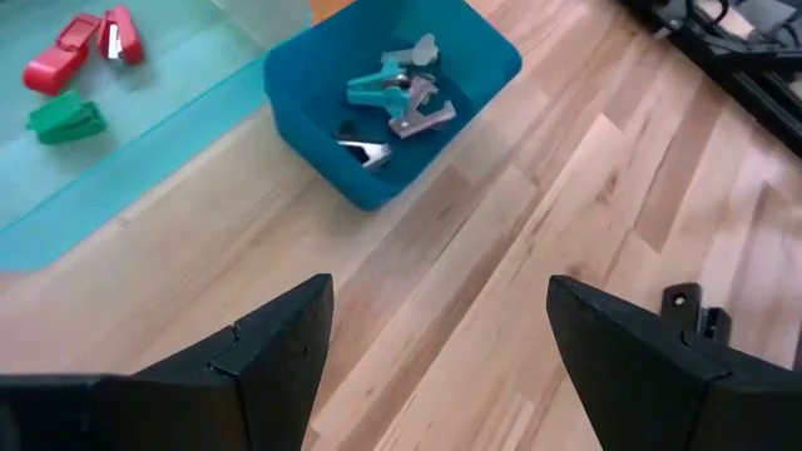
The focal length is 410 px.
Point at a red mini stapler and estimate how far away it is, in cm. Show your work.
Position in the image: (118, 38)
Edges: (97, 46), (137, 30)
Apparent size = √((137 - 97)² + (46 - 30)²) = 43 px
Real size ≈ 3.0 cm
Distance = focal length · real size / apparent size = 410 · 3.0 / 43 = 28.6 cm
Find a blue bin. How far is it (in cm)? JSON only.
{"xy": [330, 55], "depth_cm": 32.5}
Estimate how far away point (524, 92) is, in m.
0.425
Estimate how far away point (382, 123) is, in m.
0.352
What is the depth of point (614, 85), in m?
0.476
